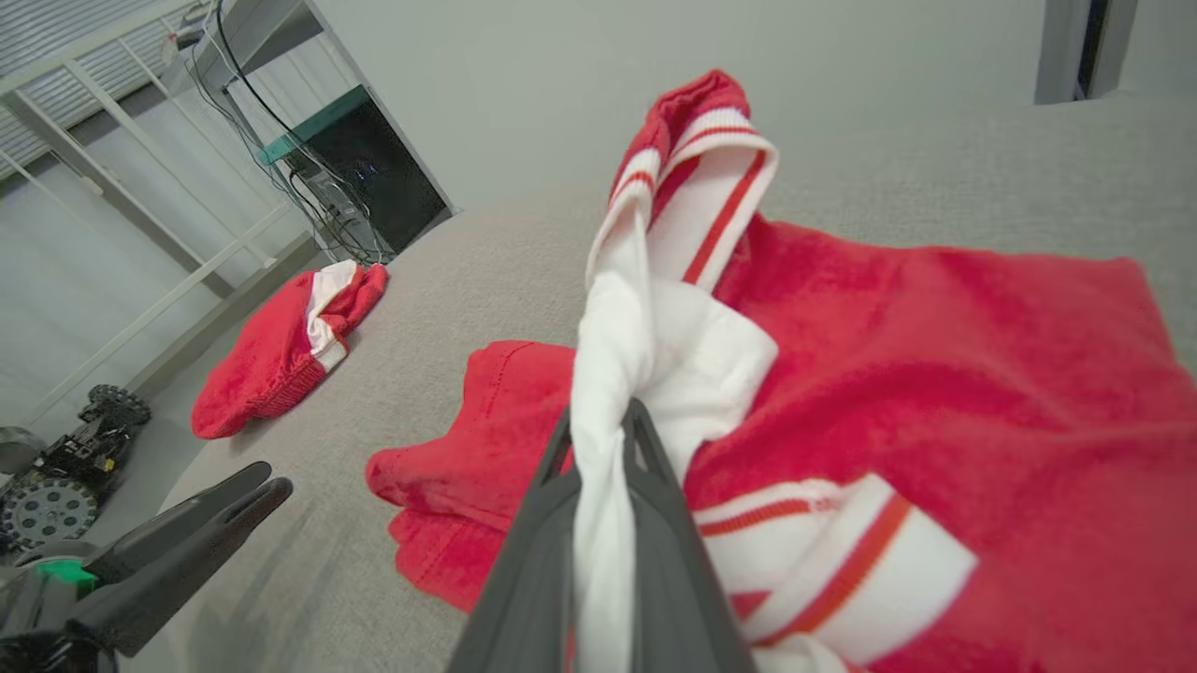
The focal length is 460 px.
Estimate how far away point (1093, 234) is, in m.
0.166
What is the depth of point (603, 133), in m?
0.691
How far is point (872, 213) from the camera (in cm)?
23.0
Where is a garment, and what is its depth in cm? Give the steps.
Location: (288, 349)
Edges: (200, 437), (363, 268)
Apparent size = √((363 − 200)² + (437 − 268)²) = 235 px
True size ≈ 19.1 cm
Depth = focal length × true size ÷ apparent size = 460 × 19.1 ÷ 235 = 37.4 cm
